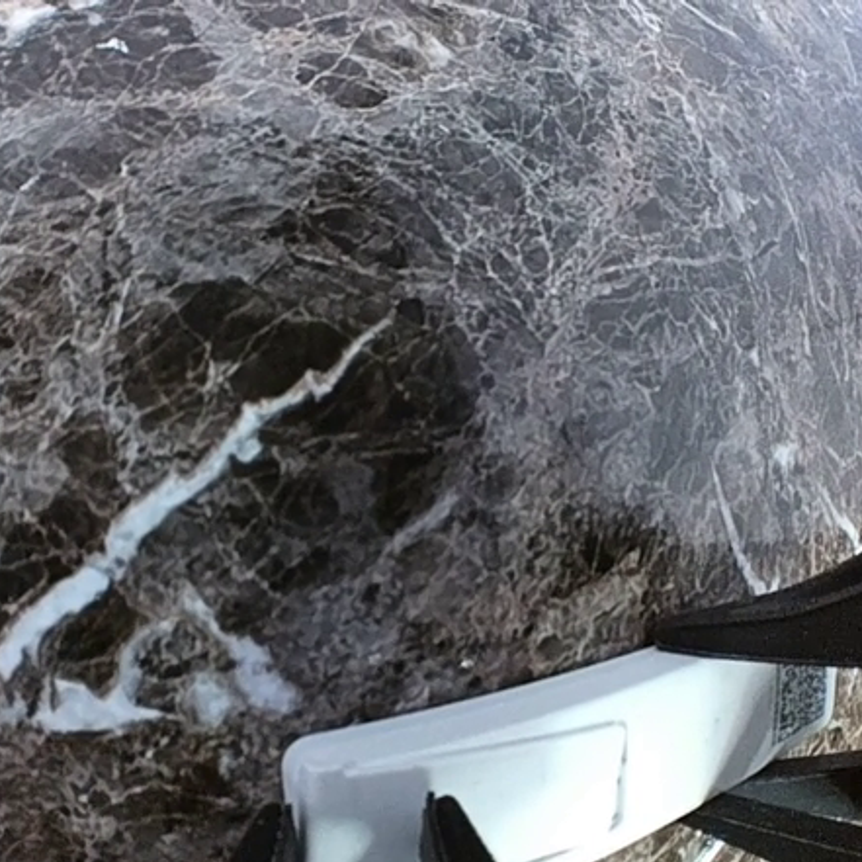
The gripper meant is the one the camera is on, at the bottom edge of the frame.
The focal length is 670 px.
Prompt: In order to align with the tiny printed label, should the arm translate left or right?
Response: right

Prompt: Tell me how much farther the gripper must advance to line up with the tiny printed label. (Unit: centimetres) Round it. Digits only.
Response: 4

